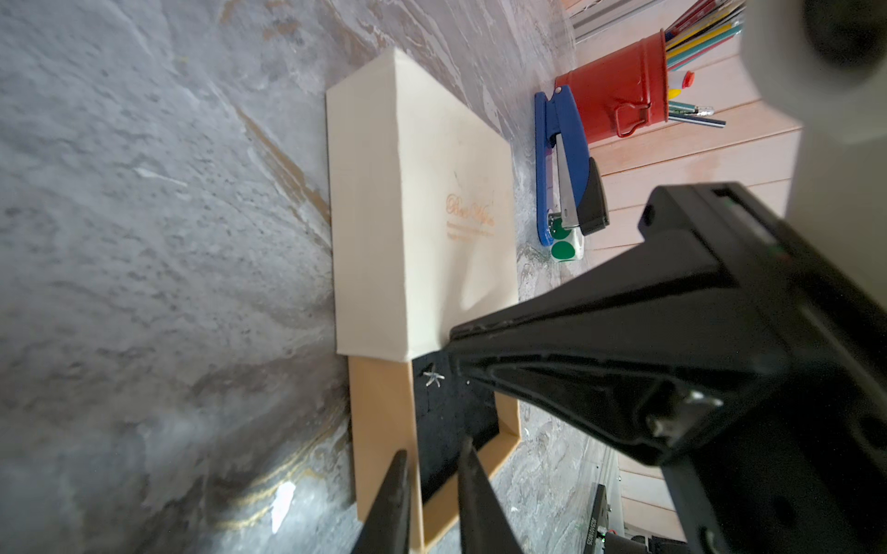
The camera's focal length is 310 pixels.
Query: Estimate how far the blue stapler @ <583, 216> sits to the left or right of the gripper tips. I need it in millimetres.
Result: About 141 millimetres to the right.
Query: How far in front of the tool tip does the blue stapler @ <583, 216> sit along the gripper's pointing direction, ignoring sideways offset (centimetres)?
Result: That'd be 23 centimetres.
